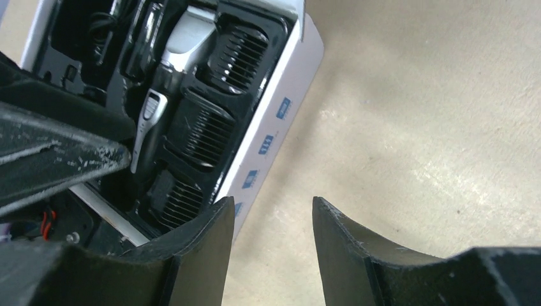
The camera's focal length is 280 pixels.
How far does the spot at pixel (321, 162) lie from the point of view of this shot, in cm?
22.6 cm
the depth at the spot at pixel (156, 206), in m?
0.228 m
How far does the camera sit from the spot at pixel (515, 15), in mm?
181 mm
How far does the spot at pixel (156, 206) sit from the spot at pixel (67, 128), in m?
0.105 m
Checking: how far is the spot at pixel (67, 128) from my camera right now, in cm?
13.9 cm
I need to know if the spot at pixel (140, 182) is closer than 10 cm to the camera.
no
